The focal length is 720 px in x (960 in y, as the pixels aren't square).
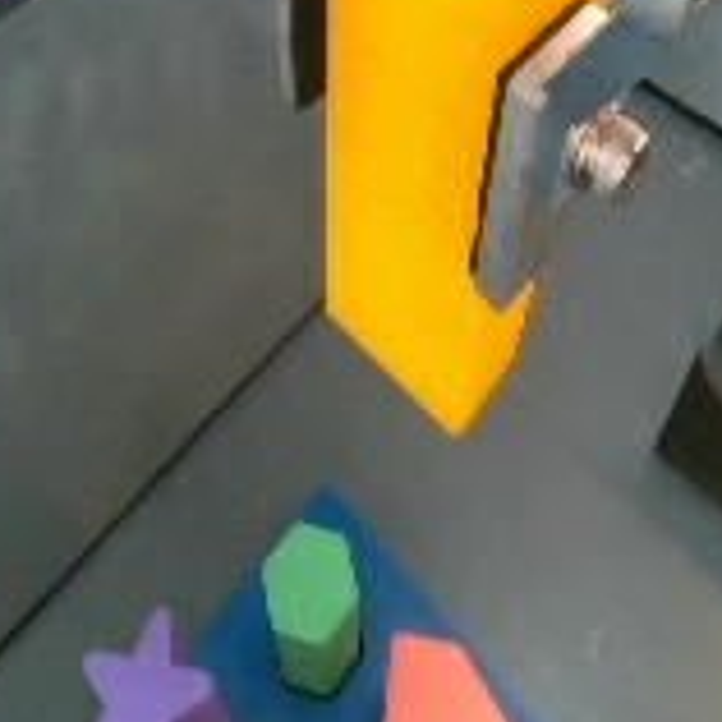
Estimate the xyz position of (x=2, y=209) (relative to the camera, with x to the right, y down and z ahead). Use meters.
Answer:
(-0.192, -0.061, 0.382)

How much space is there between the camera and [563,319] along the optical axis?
48.7 centimetres

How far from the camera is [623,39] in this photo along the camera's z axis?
100 mm

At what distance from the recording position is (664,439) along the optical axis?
16.97 inches

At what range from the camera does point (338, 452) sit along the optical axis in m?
0.45

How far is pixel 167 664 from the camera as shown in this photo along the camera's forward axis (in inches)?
9.44

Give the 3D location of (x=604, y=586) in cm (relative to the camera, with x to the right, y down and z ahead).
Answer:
(13.6, 9.4, 40.6)

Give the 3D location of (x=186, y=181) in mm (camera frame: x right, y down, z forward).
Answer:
(-106, -82, 434)

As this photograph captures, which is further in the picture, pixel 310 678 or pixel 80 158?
pixel 80 158

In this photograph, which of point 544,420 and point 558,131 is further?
point 544,420

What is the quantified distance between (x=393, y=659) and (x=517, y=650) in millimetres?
127

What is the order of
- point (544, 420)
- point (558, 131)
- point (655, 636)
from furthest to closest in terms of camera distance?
1. point (544, 420)
2. point (655, 636)
3. point (558, 131)

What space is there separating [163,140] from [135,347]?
94mm

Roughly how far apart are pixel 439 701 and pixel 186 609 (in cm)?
17.6

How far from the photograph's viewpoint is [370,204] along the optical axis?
169 mm

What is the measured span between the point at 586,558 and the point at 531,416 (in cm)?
7.5

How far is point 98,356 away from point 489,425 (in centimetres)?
23.5

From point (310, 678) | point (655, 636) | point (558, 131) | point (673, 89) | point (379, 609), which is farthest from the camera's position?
point (673, 89)

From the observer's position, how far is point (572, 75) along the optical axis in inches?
4.08

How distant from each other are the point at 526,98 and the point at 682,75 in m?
0.54

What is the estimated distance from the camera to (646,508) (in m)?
0.43

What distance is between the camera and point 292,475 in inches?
17.28

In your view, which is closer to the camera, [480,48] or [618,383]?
[480,48]
